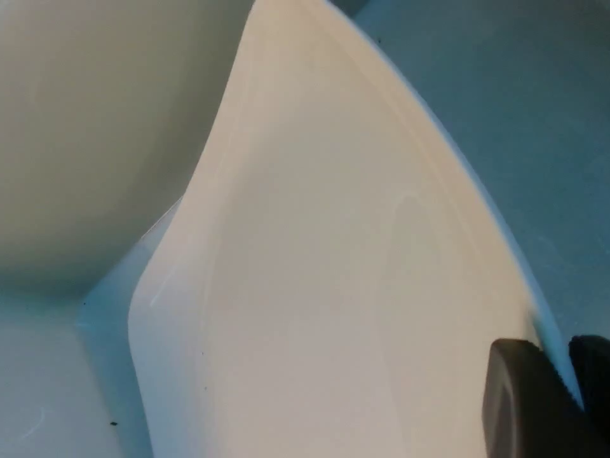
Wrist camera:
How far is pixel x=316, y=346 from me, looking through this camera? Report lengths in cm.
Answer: 26.0 cm, roughly.
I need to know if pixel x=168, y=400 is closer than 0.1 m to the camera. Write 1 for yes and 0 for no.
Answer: 0
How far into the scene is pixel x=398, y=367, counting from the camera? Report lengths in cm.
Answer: Approximately 23.6 cm.
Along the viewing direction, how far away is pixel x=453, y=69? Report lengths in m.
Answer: 0.276 m.
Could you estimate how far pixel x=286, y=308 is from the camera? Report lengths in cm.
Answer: 27.1 cm, roughly.
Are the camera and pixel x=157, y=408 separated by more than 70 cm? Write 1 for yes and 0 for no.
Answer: 0
